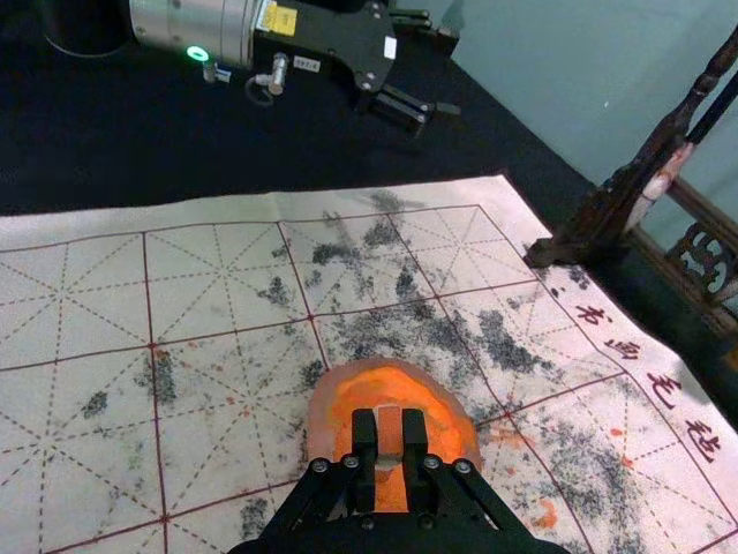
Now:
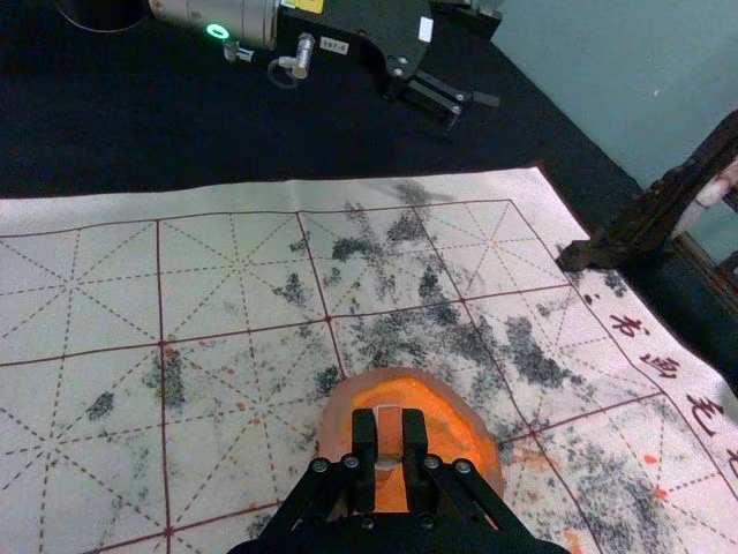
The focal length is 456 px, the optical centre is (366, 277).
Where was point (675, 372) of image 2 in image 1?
[636, 354]
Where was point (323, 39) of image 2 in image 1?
[296, 58]
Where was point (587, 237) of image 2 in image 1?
[550, 235]
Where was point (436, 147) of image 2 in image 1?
[407, 159]
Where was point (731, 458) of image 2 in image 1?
[690, 428]
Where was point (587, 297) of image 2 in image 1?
[553, 290]
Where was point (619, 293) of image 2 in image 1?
[583, 286]
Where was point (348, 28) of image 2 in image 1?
[319, 47]
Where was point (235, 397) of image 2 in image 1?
[225, 392]
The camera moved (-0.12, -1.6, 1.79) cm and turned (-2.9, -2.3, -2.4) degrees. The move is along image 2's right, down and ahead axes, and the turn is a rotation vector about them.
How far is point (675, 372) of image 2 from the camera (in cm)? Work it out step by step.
In image 1: (636, 354)
Lens distortion: small
Corrected for the turn = (636, 354) rotated by (2.9, 2.3, 2.4) degrees = (656, 344)
Parallax in y = 344 - 372 = -28 px
Pixels from centre = 344 - 277 = 67 px
Depth = (focal length * move down - pixels from centre * move ahead) / parallax = (456 * (-1.6) - 67 * 1.79) / (-28) = (-729.6 - 119.93) / (-28) = -849.53 / (-28) = 30.3 cm
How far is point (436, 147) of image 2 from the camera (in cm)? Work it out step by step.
In image 1: (407, 159)
Lens distortion: small
Corrected for the turn = (407, 159) rotated by (2.9, 2.3, 2.4) degrees = (432, 136)
Parallax in y = 136 - 147 = -11 px
Pixels from centre = 136 - 277 = -141 px
Depth = (focal length * move down - pixels from centre * move ahead) / parallax = (456 * (-1.6) - (-141) * 1.79) / (-11) = (-729.6 - (-252.39)) / (-11) = -477.21 / (-11) = 43.4 cm
